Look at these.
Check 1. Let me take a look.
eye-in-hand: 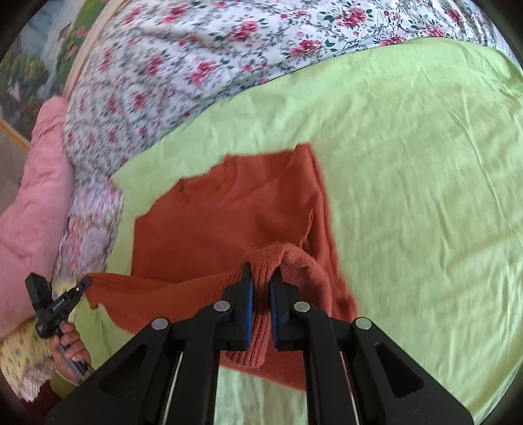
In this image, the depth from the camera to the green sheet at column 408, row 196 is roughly 17.6 centimeters.
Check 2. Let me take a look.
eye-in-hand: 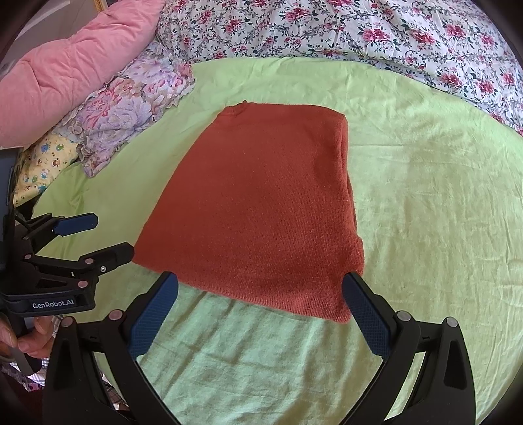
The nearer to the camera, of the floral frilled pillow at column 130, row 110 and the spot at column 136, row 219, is the spot at column 136, row 219.
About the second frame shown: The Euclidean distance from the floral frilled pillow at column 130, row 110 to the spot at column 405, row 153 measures 65.4 centimeters.
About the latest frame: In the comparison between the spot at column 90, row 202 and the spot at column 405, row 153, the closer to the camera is the spot at column 405, row 153.
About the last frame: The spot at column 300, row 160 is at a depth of 22.5 centimeters.
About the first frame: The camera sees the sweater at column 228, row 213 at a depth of 31.6 centimeters.
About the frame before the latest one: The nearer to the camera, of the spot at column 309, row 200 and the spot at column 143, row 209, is the spot at column 309, row 200.
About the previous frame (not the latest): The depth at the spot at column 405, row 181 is 18.3 centimeters.
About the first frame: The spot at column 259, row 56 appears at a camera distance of 25.6 centimeters.
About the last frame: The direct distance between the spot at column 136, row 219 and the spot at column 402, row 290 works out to 36.0 centimeters.
